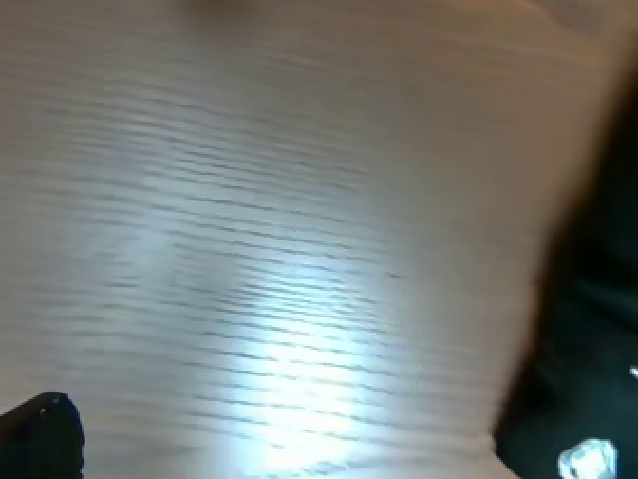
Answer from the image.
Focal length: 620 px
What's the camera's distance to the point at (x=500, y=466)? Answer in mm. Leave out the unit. 271
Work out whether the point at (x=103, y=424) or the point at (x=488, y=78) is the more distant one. point at (x=103, y=424)
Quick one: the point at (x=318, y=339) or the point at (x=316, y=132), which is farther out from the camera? point at (x=318, y=339)
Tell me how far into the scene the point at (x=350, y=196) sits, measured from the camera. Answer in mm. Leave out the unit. 215
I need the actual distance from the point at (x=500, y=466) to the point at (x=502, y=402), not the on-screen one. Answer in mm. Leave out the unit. 35
